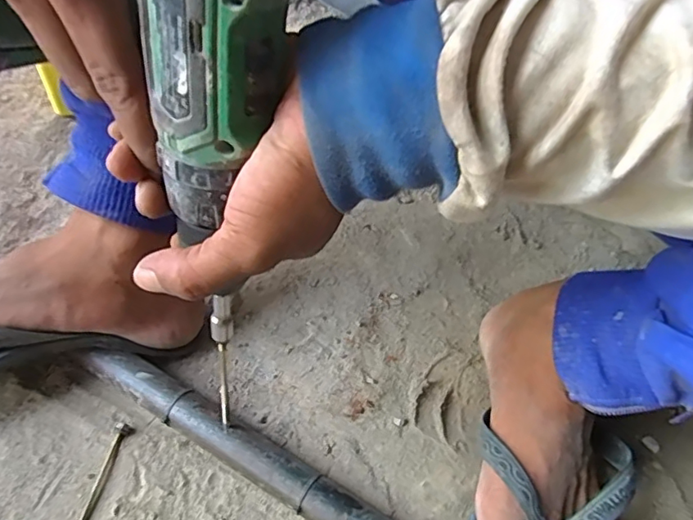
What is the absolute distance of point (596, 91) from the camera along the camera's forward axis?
0.190m

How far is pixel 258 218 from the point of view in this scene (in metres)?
0.218

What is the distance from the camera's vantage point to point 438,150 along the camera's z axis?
0.206 metres

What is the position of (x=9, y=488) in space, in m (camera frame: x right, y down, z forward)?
(-0.238, 0.162, 0.365)

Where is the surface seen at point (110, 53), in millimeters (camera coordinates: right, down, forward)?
(-89, -77, 216)

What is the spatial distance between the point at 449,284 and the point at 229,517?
28.2 centimetres

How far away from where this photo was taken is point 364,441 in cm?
39.3

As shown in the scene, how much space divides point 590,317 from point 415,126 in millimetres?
200

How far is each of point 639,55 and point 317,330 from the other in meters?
0.328

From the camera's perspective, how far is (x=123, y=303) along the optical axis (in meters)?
0.385

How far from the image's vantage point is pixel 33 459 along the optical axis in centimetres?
37.8

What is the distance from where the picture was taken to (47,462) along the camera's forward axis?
37.7 cm

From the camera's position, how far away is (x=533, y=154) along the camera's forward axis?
206 mm

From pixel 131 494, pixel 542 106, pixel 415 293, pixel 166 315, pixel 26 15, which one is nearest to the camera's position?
pixel 542 106

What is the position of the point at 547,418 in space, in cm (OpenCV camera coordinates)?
(13.0, 10.2, 33.3)

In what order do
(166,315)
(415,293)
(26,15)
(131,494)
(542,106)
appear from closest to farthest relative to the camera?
1. (542,106)
2. (26,15)
3. (131,494)
4. (166,315)
5. (415,293)

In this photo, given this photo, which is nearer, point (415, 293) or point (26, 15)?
point (26, 15)

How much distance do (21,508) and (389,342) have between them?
0.300 metres

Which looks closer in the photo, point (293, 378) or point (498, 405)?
point (498, 405)

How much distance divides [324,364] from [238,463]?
11.3cm

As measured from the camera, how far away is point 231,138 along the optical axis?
0.703ft

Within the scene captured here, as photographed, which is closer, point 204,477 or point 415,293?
point 204,477

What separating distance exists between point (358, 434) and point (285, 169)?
0.252m
